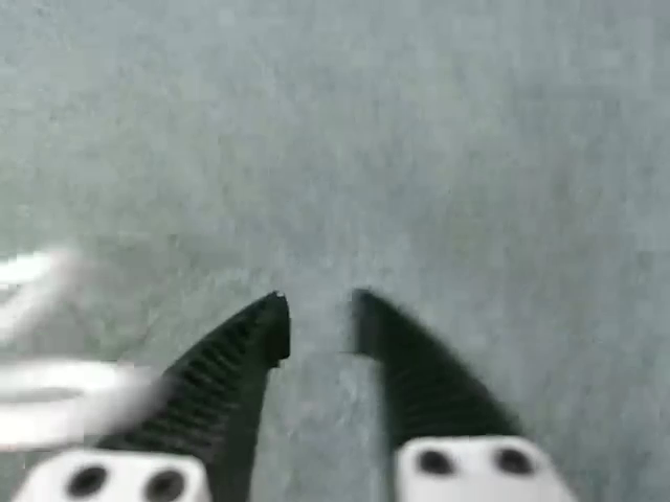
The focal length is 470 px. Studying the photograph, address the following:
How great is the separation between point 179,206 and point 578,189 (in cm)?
19.2

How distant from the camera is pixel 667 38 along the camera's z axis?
0.813ft

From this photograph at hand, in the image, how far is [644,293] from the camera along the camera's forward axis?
230mm

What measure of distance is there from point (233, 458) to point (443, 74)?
8.26 inches

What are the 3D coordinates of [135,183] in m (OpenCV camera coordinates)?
(-0.091, -0.028, 0.223)

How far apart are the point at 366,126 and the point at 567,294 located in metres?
0.126

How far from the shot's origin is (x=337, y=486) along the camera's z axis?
0.691 ft

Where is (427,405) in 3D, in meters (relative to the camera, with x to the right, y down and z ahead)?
(0.019, 0.031, 0.091)

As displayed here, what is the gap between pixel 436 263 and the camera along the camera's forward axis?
0.743 feet

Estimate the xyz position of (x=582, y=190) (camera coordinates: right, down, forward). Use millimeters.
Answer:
(124, -26, 234)

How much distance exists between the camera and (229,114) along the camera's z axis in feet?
0.757

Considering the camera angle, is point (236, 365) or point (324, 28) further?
point (324, 28)

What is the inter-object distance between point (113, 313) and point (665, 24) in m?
0.313

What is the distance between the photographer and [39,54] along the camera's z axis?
0.753 ft

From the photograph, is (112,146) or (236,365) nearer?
(236,365)

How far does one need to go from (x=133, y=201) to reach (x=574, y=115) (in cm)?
21.9

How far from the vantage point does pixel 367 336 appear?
0.122 m

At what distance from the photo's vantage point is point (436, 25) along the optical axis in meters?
0.243

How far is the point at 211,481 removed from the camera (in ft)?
0.248

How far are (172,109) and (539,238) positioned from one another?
7.38 inches

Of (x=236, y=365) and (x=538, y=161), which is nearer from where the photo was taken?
(x=236, y=365)
